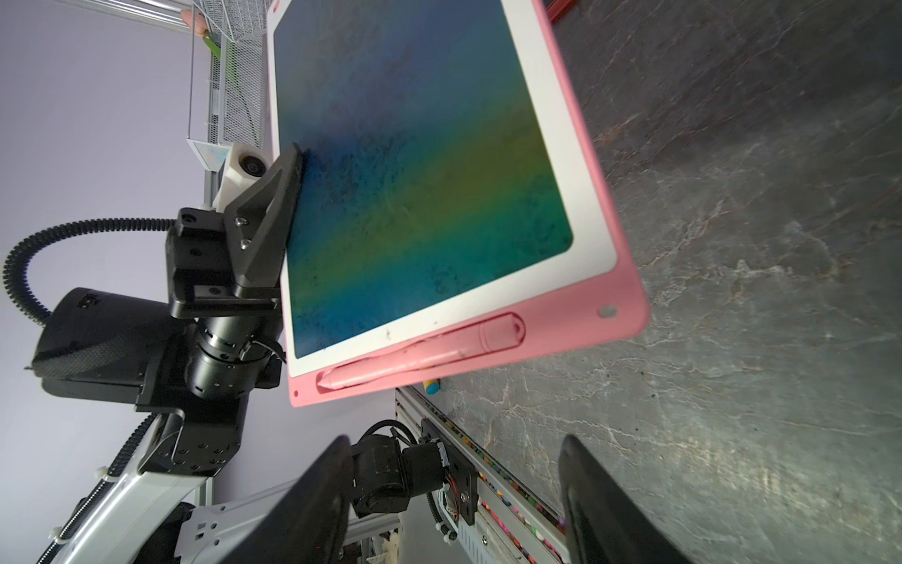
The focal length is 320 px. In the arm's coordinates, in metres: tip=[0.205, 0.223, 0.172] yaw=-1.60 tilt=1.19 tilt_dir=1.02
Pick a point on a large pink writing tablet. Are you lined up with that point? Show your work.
Large pink writing tablet: at (424, 171)
Spot straight below the gripper: (746, 383)
Error right in the picture ~ -0.031 m
Error up in the picture ~ 0.088 m
Picture right, in the arm's axes = (cos(yaw), sin(yaw)) = (cos(-1.60), sin(-1.60)) = (-0.029, -1.000)
Picture up, in the arm's axes = (-sin(yaw), cos(yaw)) = (1.000, -0.029)
Move = error right * picture right + error up * picture up = -0.031 * (-0.029, -1.000) + 0.088 * (1.000, -0.029) = (0.089, 0.028) m
New position = tip + move = (0.205, 0.223) + (0.089, 0.028) = (0.294, 0.251) m
Length of the move = sqrt(0.089**2 + 0.028**2) = 0.093 m
Lined up (within 0.02 m)? 0.093 >= 0.02, so no
